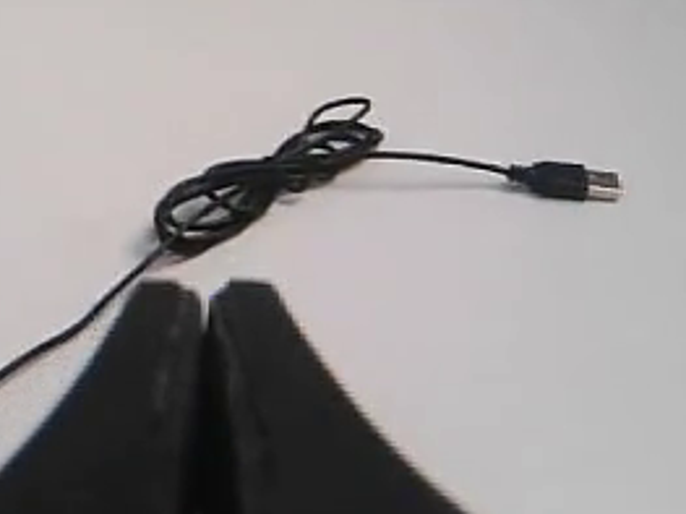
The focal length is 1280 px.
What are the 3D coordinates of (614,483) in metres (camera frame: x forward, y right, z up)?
(0.353, 0.068, -0.057)

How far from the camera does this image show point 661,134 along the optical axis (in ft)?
1.612

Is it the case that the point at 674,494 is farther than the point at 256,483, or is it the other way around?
the point at 674,494

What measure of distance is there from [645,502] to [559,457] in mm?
23

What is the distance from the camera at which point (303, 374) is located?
98 millimetres

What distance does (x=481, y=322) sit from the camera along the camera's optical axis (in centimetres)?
39.7

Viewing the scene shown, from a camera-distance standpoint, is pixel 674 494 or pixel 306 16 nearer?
pixel 674 494

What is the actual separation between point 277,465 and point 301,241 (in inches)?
13.21

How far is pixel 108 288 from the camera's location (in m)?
0.393

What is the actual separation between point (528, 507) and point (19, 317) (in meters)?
0.152

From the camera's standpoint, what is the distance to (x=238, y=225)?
1.369 ft

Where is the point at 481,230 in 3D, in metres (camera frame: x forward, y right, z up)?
(0.434, 0.045, 0.009)

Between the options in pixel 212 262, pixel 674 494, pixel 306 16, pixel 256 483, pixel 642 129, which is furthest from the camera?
pixel 306 16

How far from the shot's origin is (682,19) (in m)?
0.565

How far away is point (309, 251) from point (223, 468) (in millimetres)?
320

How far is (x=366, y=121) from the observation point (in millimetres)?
483

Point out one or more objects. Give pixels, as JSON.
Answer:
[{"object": "cable", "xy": [254, 181]}]

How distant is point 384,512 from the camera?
8.0 cm
